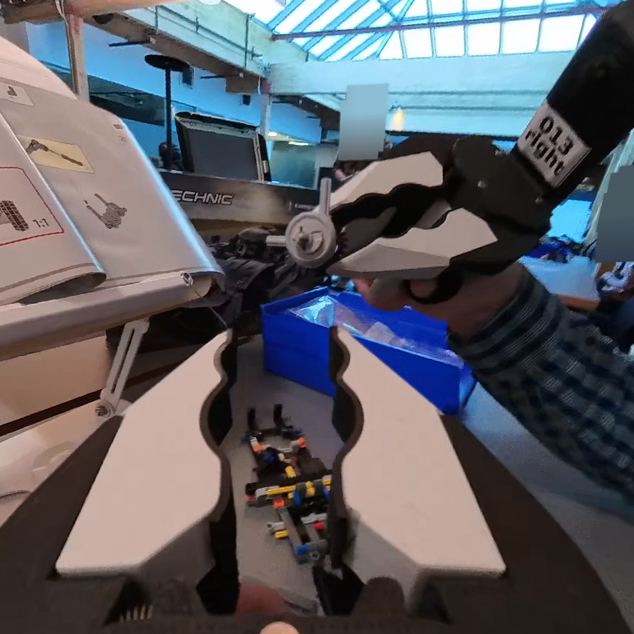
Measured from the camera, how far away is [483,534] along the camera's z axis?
65 mm

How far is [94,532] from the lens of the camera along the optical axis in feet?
0.194

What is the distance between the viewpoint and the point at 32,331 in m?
0.228

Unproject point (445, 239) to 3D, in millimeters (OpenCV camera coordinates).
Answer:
(64, -37, 219)

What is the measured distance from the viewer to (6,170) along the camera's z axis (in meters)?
0.251

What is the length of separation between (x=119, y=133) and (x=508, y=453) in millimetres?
562

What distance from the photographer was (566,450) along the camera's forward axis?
1.182ft

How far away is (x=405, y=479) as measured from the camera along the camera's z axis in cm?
7.5

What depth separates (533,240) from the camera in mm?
248

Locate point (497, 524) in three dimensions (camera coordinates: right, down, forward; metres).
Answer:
(0.031, 0.036, 0.067)

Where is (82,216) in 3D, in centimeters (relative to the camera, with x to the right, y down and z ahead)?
(-18.7, -7.7, 31.2)

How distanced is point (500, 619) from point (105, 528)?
63mm

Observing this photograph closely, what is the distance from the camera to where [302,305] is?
2.106ft

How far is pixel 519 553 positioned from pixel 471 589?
0.45 inches

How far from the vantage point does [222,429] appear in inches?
4.01
